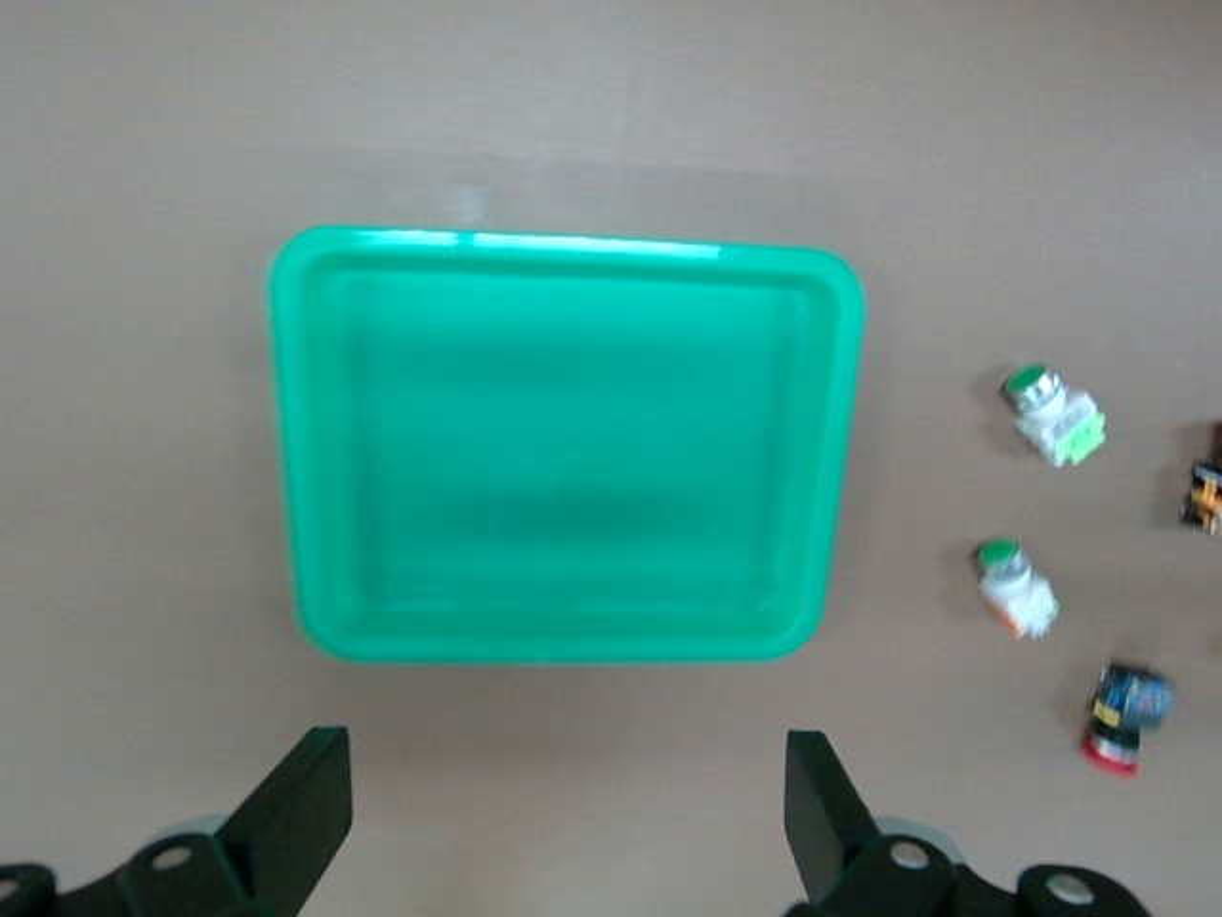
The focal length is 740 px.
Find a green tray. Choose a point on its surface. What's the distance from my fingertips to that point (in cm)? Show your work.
Where the fingertips would meet: at (570, 746), depth ≈ 16.4 cm
Green tray: at (566, 444), depth ≈ 46.2 cm
Forward = object depth − fingertip depth = 46.2 − 16.4 = 29.8 cm
Right of the fingertips ≈ -2.1 cm
Down from the fingertips ≈ -7.6 cm
Distance = √(forward² + right² + down²) = √(29.8² + (-2.1)² + (-7.6)²) = 30.8 cm
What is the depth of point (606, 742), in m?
0.531
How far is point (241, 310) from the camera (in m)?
0.423
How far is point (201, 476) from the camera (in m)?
0.449
